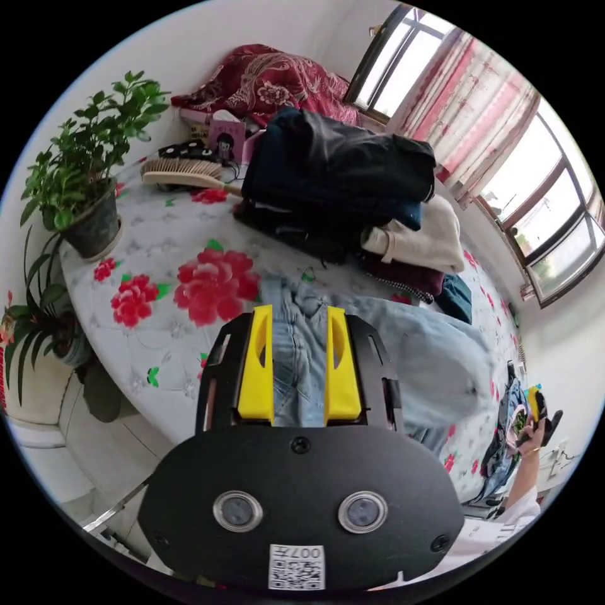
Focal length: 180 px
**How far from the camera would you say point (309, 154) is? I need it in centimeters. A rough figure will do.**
18 cm

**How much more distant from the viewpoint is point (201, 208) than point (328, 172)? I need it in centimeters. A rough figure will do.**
17 cm

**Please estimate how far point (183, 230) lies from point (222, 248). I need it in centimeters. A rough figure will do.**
12 cm

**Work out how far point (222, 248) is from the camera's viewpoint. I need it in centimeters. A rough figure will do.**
35 cm

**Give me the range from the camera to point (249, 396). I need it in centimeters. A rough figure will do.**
7 cm

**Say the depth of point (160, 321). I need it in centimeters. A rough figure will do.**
25 cm

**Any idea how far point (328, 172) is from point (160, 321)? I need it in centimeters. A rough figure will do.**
36 cm

